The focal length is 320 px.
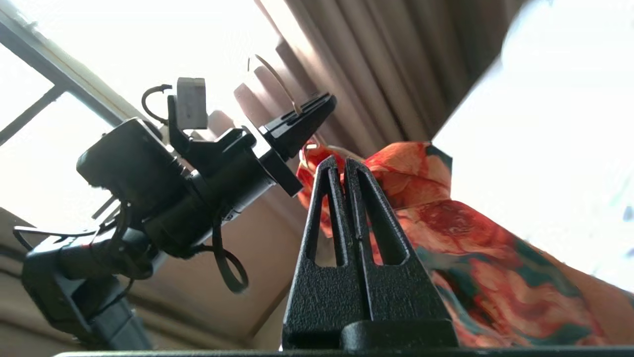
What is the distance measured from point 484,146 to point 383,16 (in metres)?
1.039

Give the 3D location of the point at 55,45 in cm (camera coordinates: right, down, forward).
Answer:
(-108.6, -56.0, 130.4)

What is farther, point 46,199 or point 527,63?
point 46,199

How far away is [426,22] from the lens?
1855 mm

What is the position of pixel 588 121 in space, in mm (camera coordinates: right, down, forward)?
(774, -172, 906)

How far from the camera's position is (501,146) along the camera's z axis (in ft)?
3.429

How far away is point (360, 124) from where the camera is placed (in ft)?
5.881

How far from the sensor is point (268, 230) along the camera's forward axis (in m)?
1.871

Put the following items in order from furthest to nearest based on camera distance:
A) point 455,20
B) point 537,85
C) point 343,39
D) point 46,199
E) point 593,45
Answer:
point 455,20 → point 343,39 → point 46,199 → point 537,85 → point 593,45

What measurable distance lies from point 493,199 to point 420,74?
1247 millimetres

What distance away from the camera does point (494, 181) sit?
0.981 m

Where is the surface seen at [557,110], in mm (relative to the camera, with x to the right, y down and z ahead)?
(764, -226, 1010)

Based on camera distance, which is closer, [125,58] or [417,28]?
[125,58]

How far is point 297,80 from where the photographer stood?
1706 millimetres

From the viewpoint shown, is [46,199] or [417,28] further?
[417,28]

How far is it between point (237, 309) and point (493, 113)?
1555 millimetres

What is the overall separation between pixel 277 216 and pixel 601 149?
1.488m

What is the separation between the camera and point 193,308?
156.3 cm

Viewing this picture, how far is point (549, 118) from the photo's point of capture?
3.319 feet

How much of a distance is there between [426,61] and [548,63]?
3.389ft

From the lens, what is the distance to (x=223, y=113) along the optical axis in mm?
1652

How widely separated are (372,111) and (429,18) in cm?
62.2

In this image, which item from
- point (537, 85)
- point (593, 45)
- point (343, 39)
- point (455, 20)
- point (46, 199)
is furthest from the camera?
point (455, 20)
